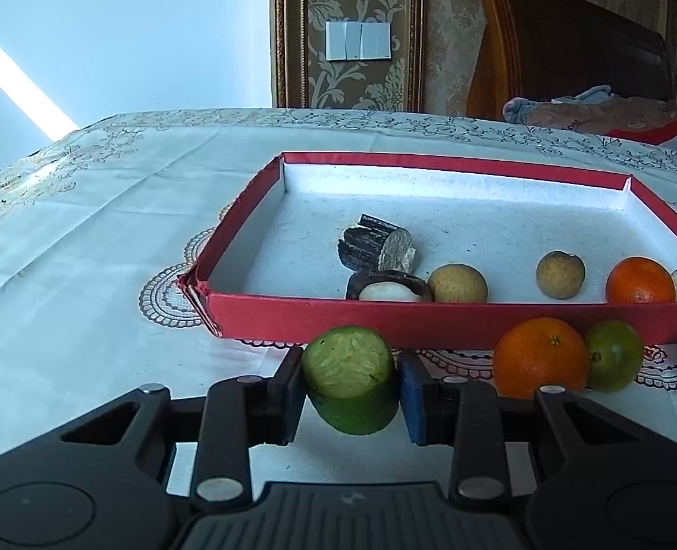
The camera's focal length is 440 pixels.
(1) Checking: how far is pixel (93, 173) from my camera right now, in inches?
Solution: 16.9 in.
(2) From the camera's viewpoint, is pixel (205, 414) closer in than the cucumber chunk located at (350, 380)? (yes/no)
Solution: Yes.
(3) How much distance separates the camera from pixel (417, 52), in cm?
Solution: 101.2 cm.
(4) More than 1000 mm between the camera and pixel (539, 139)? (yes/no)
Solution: No.
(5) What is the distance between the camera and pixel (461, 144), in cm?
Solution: 48.8 cm.
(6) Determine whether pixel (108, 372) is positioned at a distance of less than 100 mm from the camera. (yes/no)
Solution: No.
